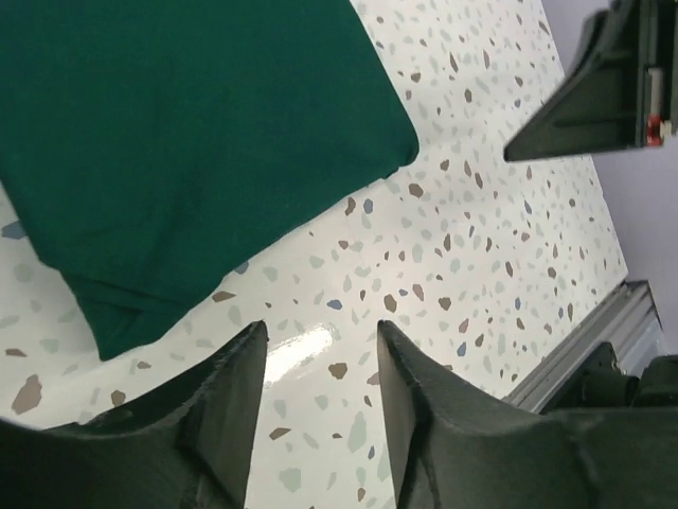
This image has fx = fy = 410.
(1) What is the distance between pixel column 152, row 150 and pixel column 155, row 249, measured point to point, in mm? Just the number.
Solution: 68
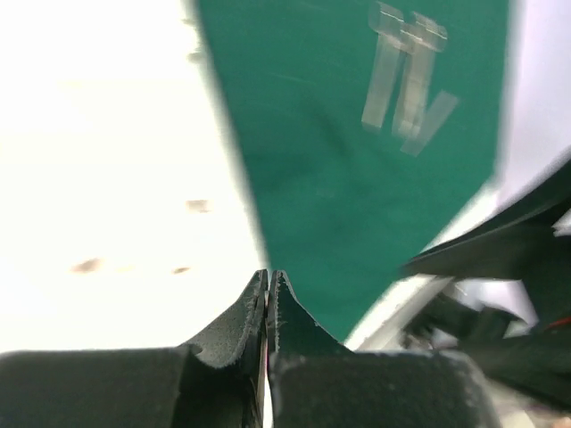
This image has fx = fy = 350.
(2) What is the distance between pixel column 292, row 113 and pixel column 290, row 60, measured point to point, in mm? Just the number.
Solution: 42
